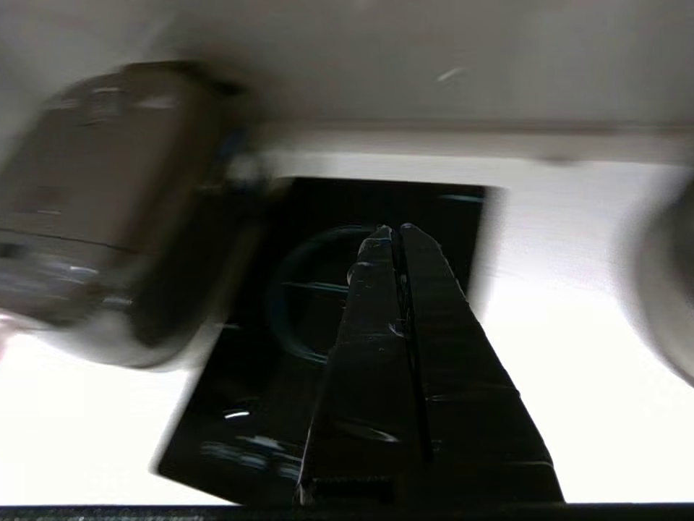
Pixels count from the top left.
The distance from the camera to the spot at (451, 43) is 48.9cm.
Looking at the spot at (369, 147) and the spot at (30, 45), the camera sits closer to the spot at (369, 147).
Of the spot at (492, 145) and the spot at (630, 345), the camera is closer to the spot at (630, 345).
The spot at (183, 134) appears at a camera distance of 46.9cm.
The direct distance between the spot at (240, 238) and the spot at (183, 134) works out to 15.0cm.
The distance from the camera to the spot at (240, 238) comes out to 57.8cm.
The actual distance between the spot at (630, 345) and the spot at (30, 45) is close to 94.9cm.
